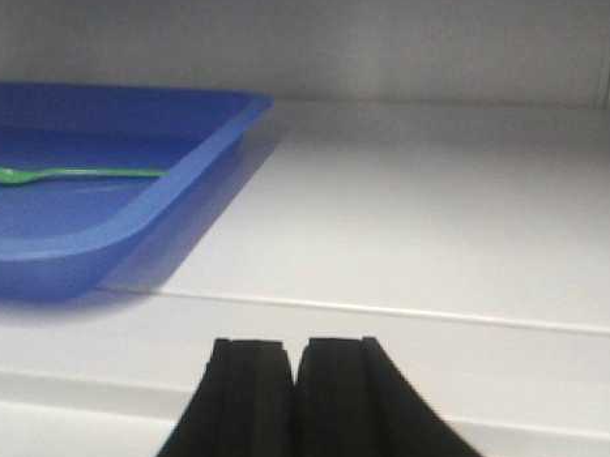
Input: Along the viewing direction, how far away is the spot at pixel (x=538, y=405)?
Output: 177 millimetres.
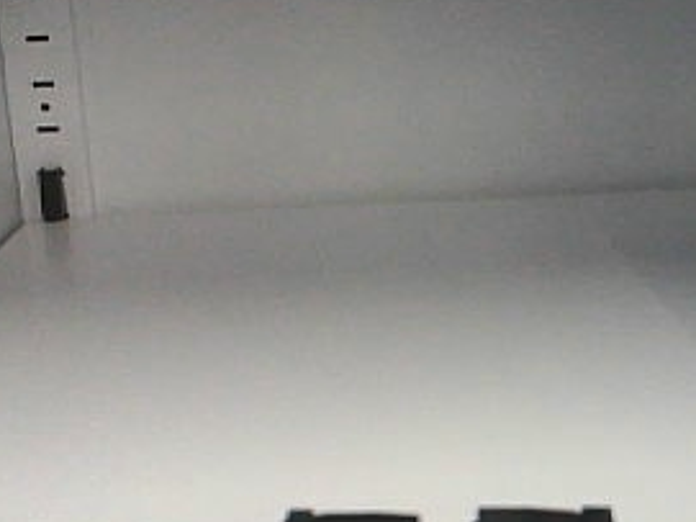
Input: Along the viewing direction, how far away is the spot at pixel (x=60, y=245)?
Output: 525 millimetres.
